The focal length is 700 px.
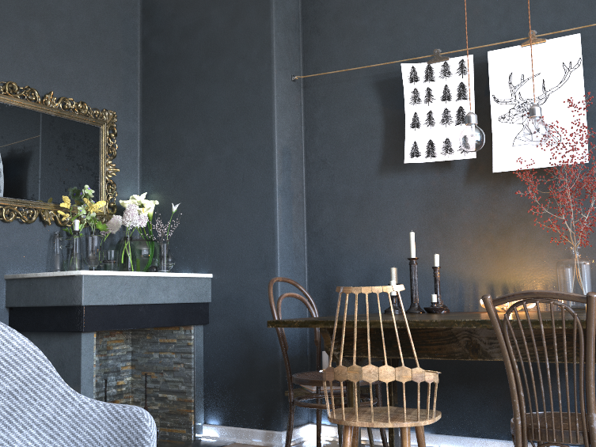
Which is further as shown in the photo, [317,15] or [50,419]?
[317,15]

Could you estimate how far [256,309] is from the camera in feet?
13.3

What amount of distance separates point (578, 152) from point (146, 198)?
2.66 metres

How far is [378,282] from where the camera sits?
3991mm

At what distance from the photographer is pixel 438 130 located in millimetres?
3767

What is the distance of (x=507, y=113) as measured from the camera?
3575 mm

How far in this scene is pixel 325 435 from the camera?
13.3ft

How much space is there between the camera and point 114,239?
14.5ft

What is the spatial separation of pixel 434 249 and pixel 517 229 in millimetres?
458

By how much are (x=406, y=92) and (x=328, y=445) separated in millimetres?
1994

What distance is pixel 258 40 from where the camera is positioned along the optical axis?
421 cm

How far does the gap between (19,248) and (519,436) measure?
2.82 metres

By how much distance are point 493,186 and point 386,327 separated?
1.42 metres

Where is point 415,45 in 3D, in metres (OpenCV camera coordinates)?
(0.67, -1.01, 3.98)

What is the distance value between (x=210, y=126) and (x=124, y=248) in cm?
92

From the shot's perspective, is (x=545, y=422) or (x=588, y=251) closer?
(x=545, y=422)

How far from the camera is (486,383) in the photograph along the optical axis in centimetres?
362

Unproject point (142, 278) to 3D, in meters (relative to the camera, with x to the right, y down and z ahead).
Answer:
(-0.84, 0.29, 3.78)

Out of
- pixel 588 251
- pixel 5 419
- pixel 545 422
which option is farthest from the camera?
pixel 588 251

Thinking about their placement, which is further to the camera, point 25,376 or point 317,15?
point 317,15

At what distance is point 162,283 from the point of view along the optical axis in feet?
12.8

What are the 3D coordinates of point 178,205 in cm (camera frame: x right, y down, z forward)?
(-74, -11, 432)

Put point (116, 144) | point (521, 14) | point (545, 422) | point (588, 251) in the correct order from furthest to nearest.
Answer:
1. point (116, 144)
2. point (521, 14)
3. point (588, 251)
4. point (545, 422)
